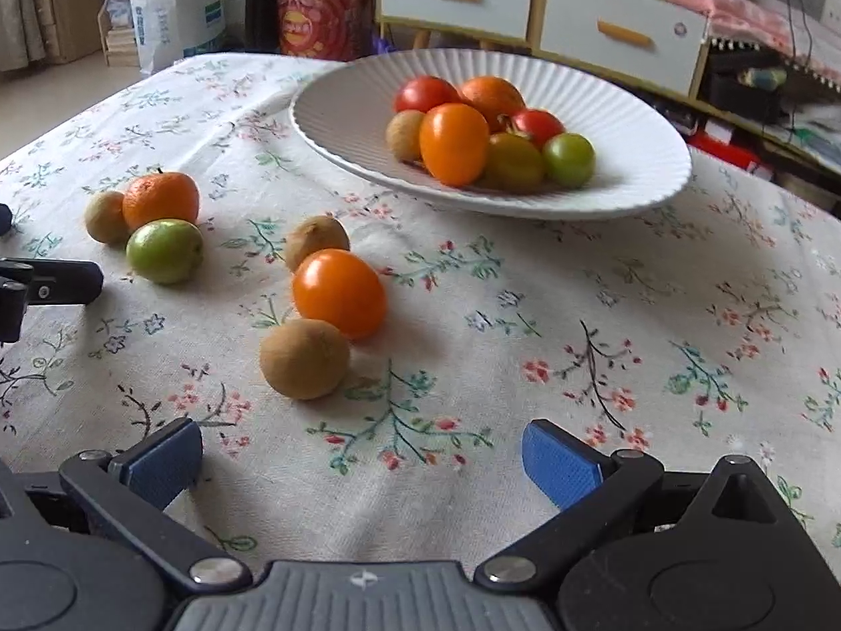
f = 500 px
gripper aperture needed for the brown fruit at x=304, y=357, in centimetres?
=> 2.9
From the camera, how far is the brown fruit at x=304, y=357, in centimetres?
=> 15.0
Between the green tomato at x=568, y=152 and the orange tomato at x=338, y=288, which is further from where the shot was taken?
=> green tomato
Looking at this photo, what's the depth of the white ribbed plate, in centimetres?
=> 25.7
